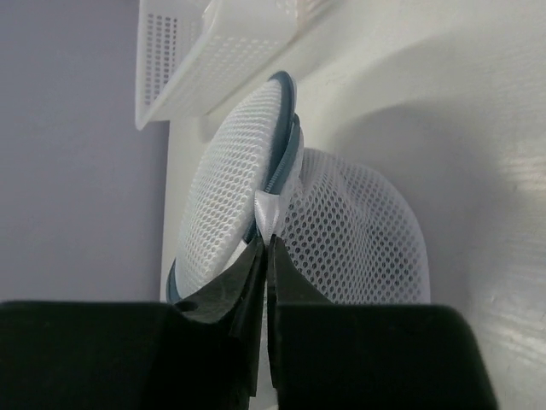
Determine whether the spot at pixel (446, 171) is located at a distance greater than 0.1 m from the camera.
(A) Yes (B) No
(A) Yes
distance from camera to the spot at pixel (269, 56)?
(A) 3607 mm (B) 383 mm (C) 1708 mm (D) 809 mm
(B) 383 mm
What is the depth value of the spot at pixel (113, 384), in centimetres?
2.9 cm.
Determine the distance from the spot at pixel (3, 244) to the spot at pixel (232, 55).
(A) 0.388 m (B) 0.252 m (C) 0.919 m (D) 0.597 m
(D) 0.597 m
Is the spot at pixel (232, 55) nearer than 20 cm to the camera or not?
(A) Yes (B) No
(B) No
